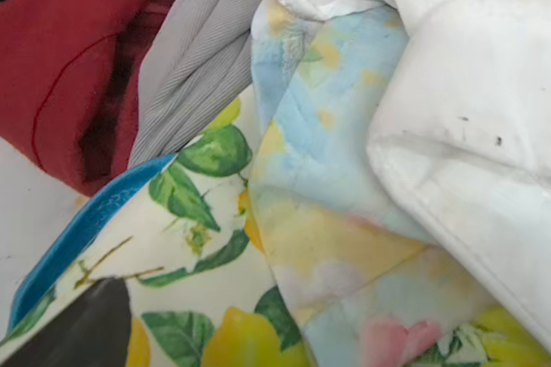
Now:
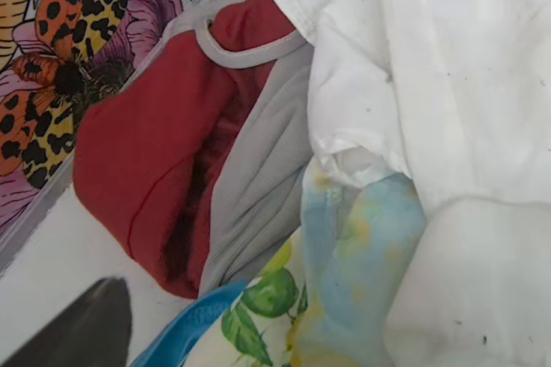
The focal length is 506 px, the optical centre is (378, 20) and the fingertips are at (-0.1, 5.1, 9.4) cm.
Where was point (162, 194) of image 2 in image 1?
[74, 79]
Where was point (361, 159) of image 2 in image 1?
out of view
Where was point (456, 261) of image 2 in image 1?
[454, 55]
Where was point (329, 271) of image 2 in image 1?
[289, 95]
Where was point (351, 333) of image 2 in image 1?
[324, 165]
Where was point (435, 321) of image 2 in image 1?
[435, 117]
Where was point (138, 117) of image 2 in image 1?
[43, 7]
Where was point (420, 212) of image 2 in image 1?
[402, 31]
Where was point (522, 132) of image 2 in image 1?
out of view
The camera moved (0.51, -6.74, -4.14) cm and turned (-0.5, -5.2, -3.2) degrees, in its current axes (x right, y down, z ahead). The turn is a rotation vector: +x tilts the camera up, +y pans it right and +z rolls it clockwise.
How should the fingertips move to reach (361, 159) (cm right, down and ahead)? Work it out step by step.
Match in image 1: out of view, so can't triangulate
Depth ≈ 19.2 cm
Right of the camera ≈ -0.7 cm
Down from the camera ≈ 4.9 cm
From the fingertips = (right, down, depth) − fingertips = (-0.7, 4.9, 19.2) − (-0.1, 5.1, 9.4) = (-0.6, -0.2, 9.8) cm
Would the fingertips close on that exact spot? no
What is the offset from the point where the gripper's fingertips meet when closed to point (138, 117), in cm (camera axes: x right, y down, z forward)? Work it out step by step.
Match in image 1: (43, 7)
Lens distortion: small
Corrected for the turn = (43, 7) rotated by (0.5, 5.2, 3.2) degrees = (107, -13)
Disparity in y = -13 − 117 = -130 px
Pixels from centre = -13 − 20 = -33 px
Depth = (focal length × move down − pixels from centre × move ahead) ÷ disparity = (506 × (-6.74) − (-33) × (-4.14)) ÷ (-130) = (-3410.44 − 136.62) ÷ (-130) = -3547.06 ÷ (-130) = 27.3 cm
Right of the camera ≈ -13.0 cm
Down from the camera ≈ 4.9 cm
From the fingertips = (right, down, depth) − fingertips = (-13.0, 4.9, 27.3) − (-0.1, 5.1, 9.4) = (-12.9, -0.2, 17.9) cm
Would the fingertips close on that exact spot? no
